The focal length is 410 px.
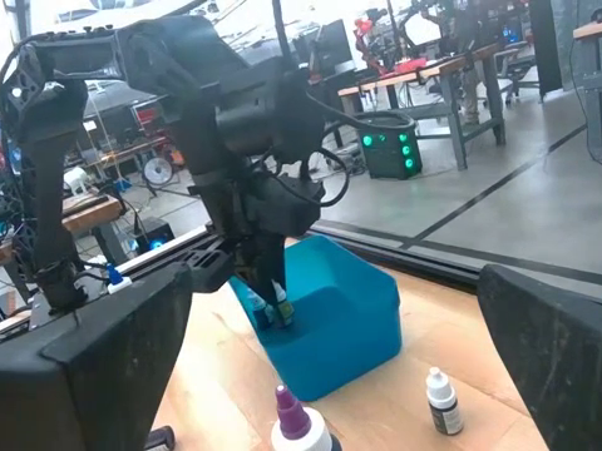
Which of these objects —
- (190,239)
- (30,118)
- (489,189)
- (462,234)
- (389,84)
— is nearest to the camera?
(30,118)

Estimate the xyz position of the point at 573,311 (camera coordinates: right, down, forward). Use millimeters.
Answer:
(51, 16, 77)

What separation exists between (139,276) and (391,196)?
104.55 inches

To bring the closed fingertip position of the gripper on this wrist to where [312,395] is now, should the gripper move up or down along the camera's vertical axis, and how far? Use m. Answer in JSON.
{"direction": "down", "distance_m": 0.126}

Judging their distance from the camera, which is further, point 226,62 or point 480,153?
point 480,153

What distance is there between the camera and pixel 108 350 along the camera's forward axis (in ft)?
0.227

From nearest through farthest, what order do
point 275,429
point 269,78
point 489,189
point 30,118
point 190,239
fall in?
point 275,429 < point 269,78 < point 30,118 < point 190,239 < point 489,189

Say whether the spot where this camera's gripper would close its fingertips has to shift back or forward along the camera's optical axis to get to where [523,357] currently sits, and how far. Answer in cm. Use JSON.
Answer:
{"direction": "back", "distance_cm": 2.0}

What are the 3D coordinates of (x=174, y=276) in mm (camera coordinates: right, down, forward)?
(-30, 12, 96)

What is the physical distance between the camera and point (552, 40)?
373.6cm

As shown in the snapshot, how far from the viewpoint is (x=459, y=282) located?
423mm

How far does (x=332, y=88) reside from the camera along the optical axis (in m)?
3.659

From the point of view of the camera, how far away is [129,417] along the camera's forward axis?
0.254 feet

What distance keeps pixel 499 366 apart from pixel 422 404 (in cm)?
6.9

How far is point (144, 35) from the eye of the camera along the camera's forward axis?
0.311 m

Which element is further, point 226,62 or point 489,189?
point 489,189

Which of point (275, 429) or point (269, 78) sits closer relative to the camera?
point (275, 429)

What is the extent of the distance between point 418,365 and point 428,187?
291.5cm

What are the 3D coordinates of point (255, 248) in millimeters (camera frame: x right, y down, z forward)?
(-42, 21, 376)

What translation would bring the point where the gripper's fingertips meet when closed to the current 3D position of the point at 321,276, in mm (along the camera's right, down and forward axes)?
(17, 47, 407)

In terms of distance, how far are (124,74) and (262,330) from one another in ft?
0.944

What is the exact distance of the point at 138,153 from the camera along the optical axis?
165.20 inches

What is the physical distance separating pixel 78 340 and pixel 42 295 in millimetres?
760

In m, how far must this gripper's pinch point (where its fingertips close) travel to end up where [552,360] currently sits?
0.051

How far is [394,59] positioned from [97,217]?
9.134 feet

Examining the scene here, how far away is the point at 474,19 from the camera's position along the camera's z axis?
345.5cm

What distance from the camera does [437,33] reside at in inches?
135.09
